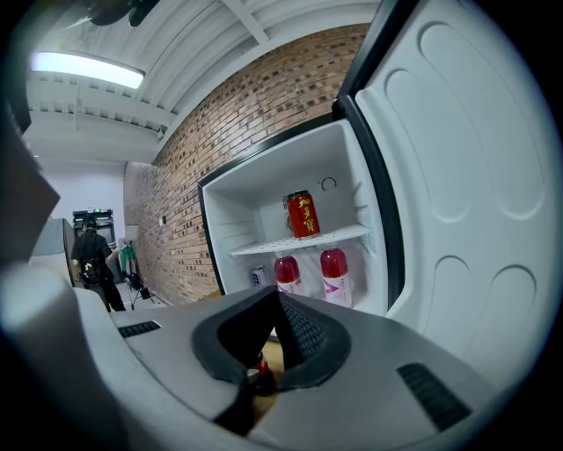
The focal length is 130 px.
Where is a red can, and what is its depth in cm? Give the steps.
Position in the image: (300, 201)
Edge pixels: (290, 217), (315, 211)
Apparent span = √((315 - 290)² + (217 - 211)²) = 26 px
Physical span ≈ 5.9 cm
Distance from the camera = focal length · physical span / apparent span = 130 · 5.9 / 26 = 29.5 cm
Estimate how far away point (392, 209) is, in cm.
12.2
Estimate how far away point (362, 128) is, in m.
0.125
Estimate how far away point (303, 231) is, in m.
0.301
